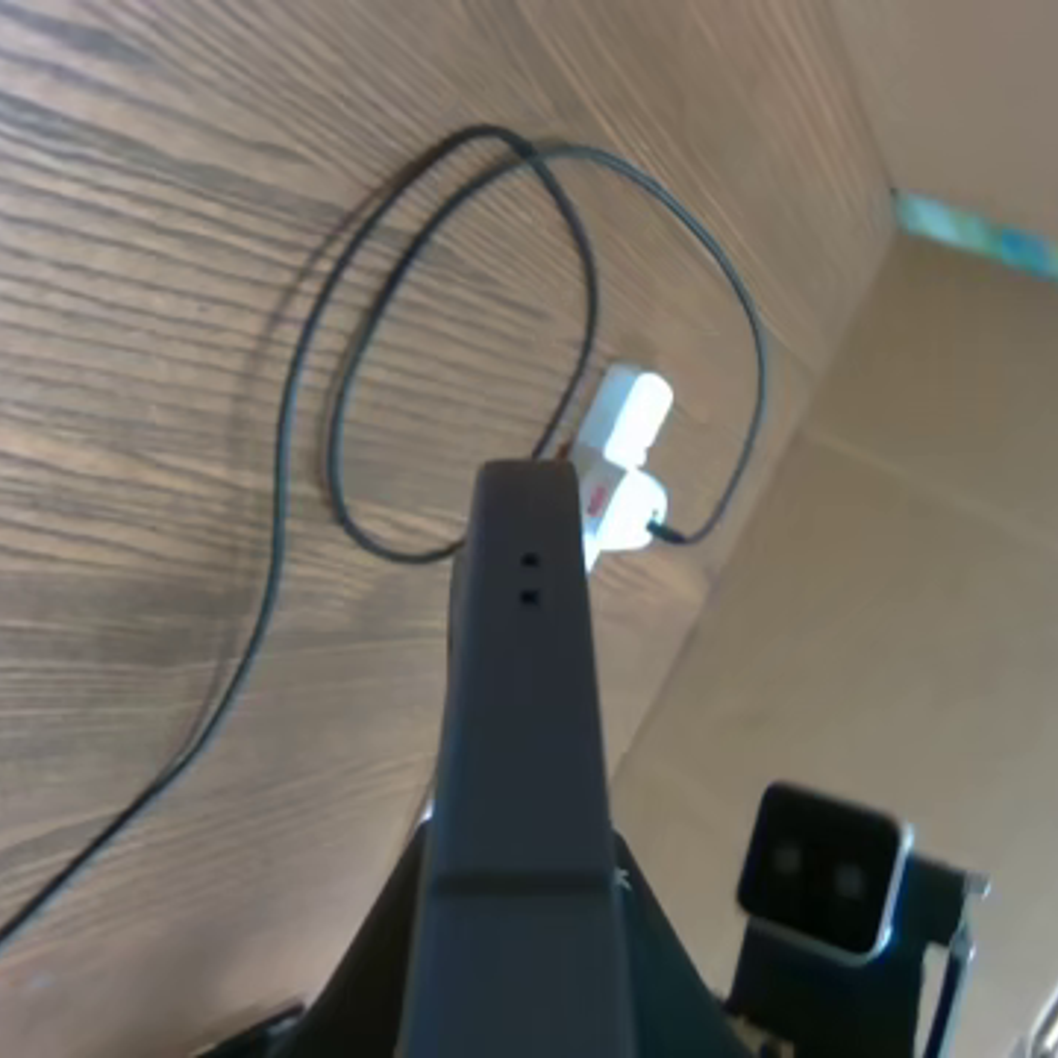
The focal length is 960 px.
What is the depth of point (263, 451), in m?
0.39
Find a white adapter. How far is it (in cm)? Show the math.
Position in the image: (621, 495)
Edge pixels: (614, 549), (624, 364)
Span in the image = sqrt((624 - 614)^2 + (549 - 364)^2) = 185 px
True span: about 11.3 cm
Depth = focal length * true span / span in the image = 960 * 11.3 / 185 = 58.6 cm
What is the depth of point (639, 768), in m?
0.98
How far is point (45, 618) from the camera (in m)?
0.34
